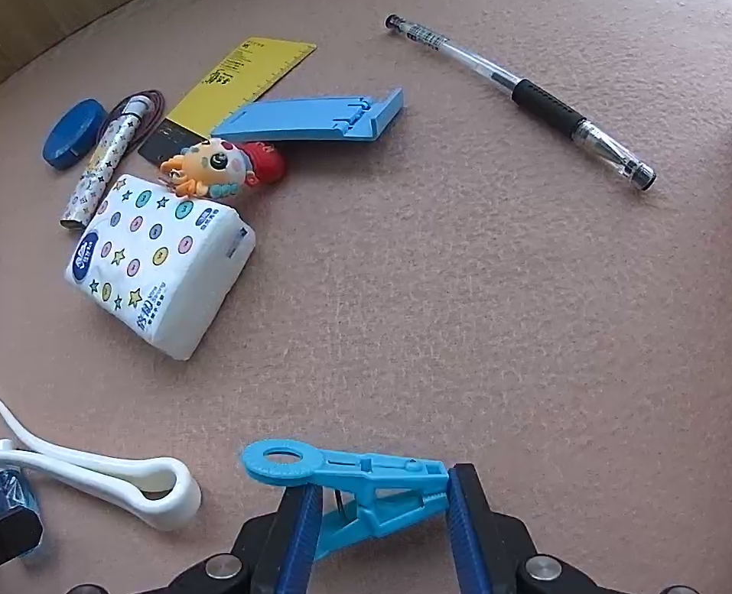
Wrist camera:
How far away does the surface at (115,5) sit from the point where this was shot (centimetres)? about 34.3 cm
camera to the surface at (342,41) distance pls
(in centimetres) about 21.7 cm
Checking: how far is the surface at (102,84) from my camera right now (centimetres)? about 27.8 cm
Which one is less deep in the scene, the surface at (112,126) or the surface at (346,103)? the surface at (346,103)
